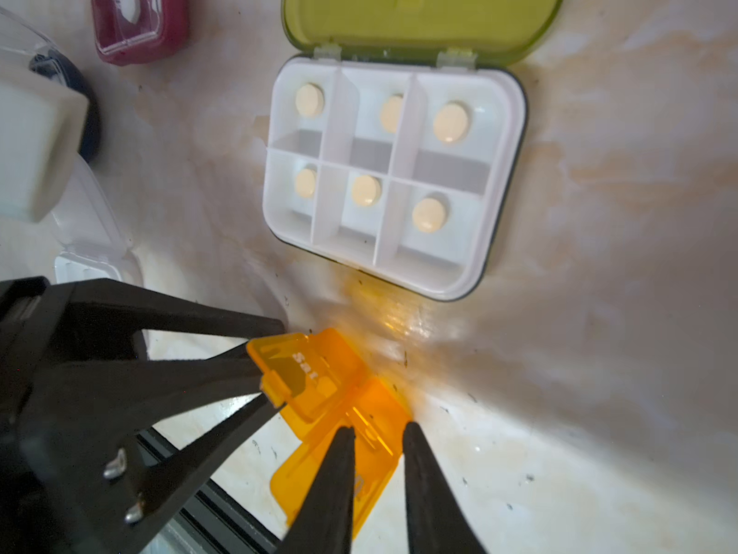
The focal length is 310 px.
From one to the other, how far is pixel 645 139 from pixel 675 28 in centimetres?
2.6

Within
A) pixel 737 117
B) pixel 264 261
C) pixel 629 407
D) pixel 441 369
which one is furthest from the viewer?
pixel 264 261

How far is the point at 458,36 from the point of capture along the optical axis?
100 mm

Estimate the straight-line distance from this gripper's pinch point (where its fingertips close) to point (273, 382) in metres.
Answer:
0.044

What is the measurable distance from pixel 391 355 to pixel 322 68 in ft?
0.360

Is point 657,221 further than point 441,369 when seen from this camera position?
No

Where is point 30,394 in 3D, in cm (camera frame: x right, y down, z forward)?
(-9.2, 3.0, 8.9)

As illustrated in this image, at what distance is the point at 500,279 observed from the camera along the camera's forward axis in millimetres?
110

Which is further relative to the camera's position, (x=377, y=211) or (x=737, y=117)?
(x=377, y=211)

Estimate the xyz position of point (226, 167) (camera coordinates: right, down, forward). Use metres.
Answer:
(-0.076, -0.054, 0.168)

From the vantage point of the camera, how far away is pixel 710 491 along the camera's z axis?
3.56 inches

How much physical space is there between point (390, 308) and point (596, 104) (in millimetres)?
95

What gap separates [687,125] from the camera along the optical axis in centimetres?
8.0

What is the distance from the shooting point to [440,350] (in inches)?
4.95

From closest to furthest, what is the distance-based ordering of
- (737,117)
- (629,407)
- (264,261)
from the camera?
1. (737,117)
2. (629,407)
3. (264,261)

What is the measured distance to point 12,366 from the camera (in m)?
0.094

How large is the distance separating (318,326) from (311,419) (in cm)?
5.0

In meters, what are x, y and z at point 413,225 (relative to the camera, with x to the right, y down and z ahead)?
(0.017, -0.019, 0.119)

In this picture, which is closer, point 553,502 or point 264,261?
point 553,502

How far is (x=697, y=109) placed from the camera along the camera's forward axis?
3.10 inches

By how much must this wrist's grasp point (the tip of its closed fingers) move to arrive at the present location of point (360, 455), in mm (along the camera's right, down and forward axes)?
(-7, 11, 17)

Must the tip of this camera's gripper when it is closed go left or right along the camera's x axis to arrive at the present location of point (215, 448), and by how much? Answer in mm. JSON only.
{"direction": "left", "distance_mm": 64}

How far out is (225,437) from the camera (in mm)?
127

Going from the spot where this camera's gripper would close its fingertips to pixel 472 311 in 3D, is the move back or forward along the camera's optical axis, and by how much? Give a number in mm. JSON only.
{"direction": "forward", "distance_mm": 21}

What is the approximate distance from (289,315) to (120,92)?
18.1cm

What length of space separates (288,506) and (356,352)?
0.207ft

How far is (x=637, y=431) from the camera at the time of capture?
9.7 cm
